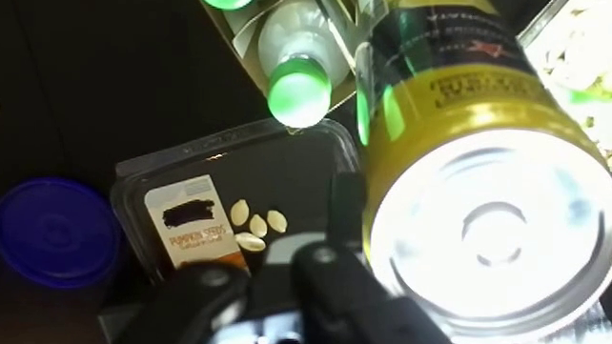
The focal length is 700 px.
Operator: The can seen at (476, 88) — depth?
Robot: 15.1 centimeters, roughly.
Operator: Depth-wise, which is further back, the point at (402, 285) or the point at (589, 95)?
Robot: The point at (589, 95).
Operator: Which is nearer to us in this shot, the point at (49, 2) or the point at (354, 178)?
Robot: The point at (354, 178) is closer to the camera.
